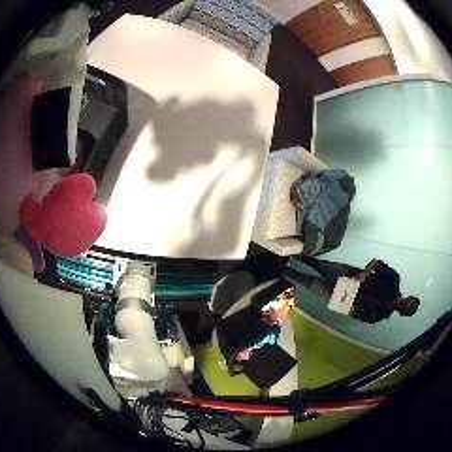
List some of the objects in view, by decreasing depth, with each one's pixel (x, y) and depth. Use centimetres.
1. black bag: [321, 200], 117.7 cm
2. beige armchair: [275, 230], 107.0 cm

